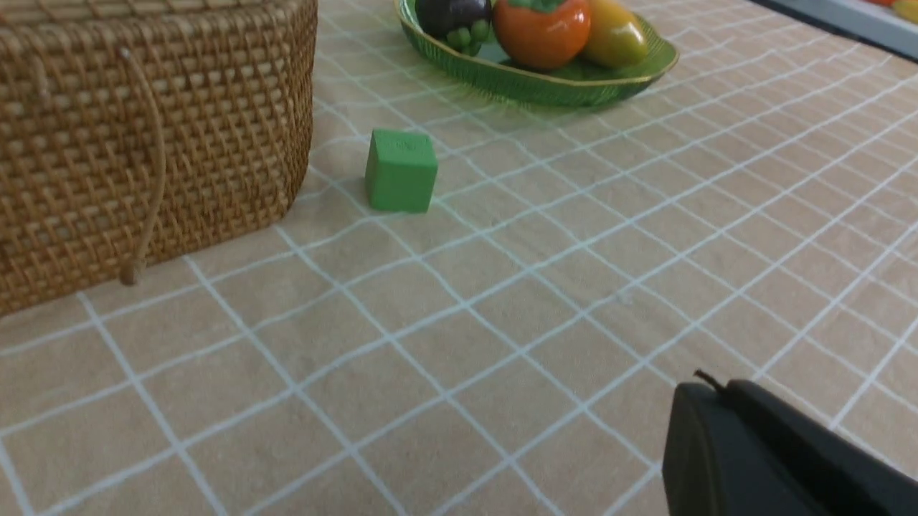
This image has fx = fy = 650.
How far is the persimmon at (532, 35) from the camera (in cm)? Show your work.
True size ≈ 7.8 cm
Opposite edges: (495, 35), (589, 35)
Apparent size = 589 - 495 = 94 px
Distance from the camera = focal length · true size / apparent size = 650 · 7.8 / 94 = 53.9 cm
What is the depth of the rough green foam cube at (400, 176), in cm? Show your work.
True size ≈ 4.6 cm
Opposite edges: (396, 211), (406, 133)
Apparent size = √((406 - 396)² + (211 - 133)²) = 79 px
Distance from the camera = focal length · true size / apparent size = 650 · 4.6 / 79 = 37.8 cm
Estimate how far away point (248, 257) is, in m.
0.326
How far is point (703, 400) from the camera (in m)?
0.104
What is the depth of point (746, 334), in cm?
34.8
